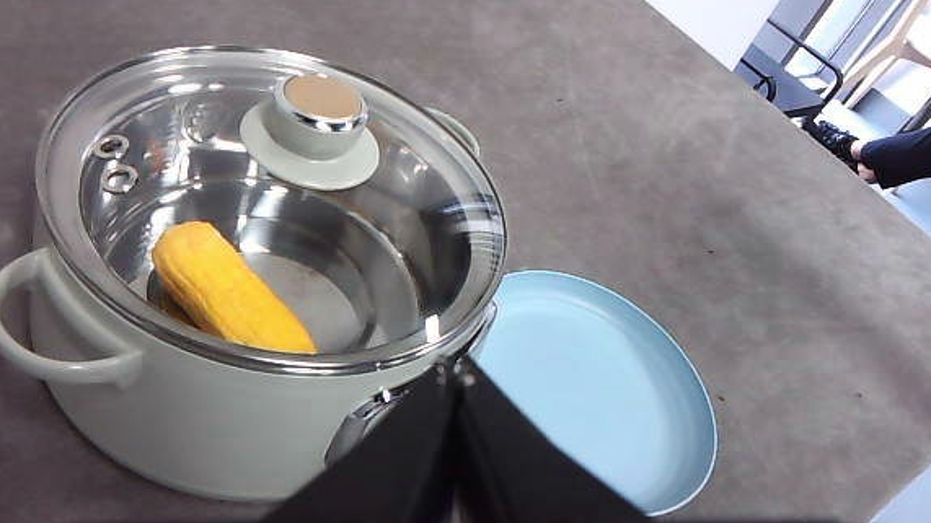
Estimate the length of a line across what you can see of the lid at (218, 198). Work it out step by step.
Actual size ≈ 23.4 cm
Opposite edges: (38, 160), (502, 259)
Size in the image = sqrt((502 - 38)^2 + (259 - 160)^2) = 474 px
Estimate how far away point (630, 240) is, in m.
0.692
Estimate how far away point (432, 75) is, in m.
0.784
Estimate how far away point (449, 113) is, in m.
0.746
